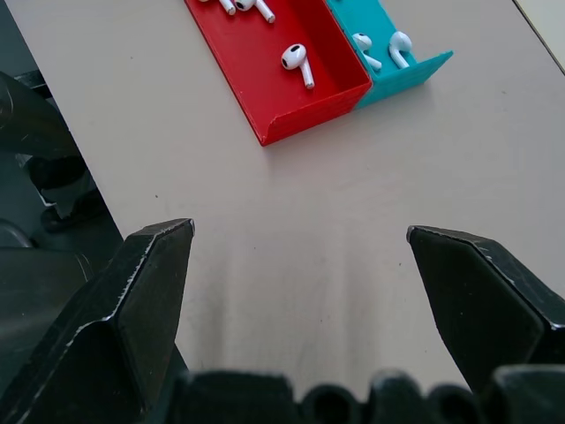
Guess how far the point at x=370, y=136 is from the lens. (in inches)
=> About 9.1 inches.
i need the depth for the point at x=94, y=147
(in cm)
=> About 19.3 centimetres.
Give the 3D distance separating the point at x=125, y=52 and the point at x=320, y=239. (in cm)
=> About 16.5 centimetres.
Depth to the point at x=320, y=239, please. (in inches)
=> About 8.1 inches.
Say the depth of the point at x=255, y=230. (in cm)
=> About 19.9 centimetres.
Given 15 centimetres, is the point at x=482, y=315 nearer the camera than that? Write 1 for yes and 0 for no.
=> 1
